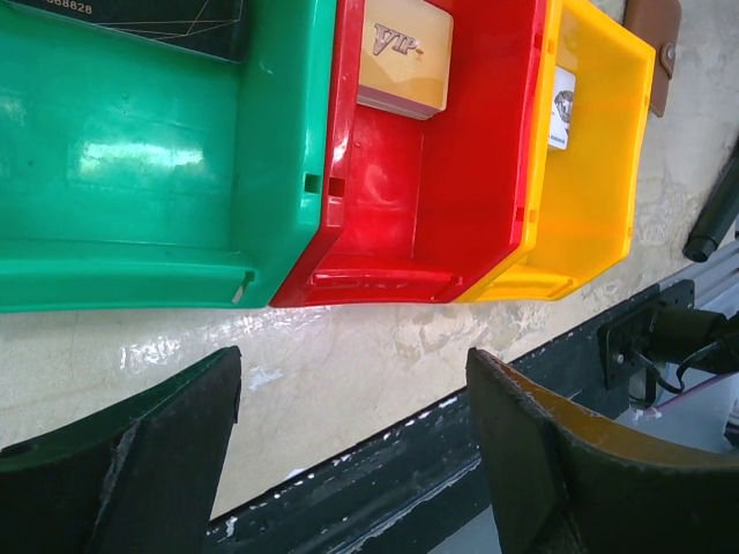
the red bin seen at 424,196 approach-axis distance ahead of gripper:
5.8 inches.
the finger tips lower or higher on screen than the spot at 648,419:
Higher.
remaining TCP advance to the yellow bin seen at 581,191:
7.2 inches.
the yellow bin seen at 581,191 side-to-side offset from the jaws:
Right 6.2 inches.
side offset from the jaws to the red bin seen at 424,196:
Right 1.5 inches.
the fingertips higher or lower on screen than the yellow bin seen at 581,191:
Lower.
